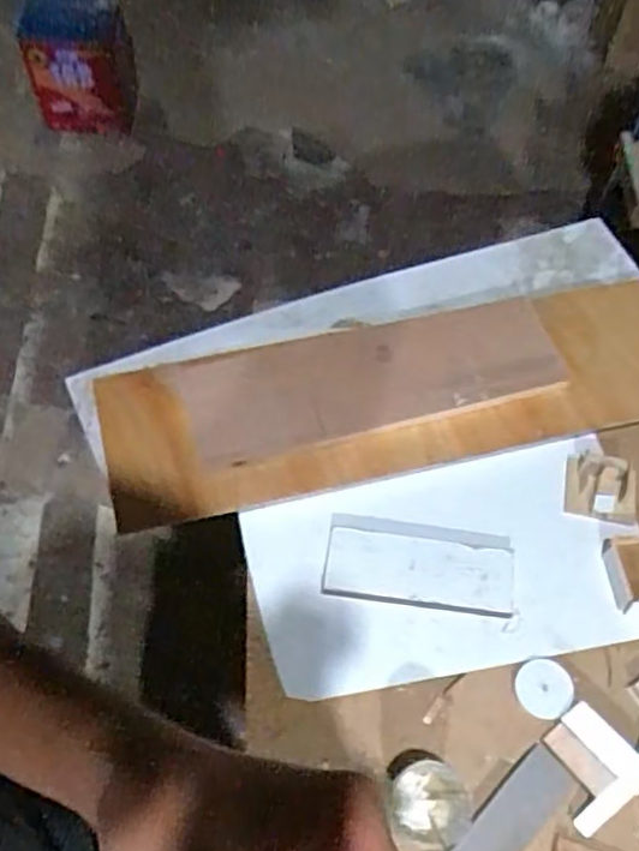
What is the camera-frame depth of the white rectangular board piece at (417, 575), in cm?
75.3
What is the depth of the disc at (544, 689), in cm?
70.4
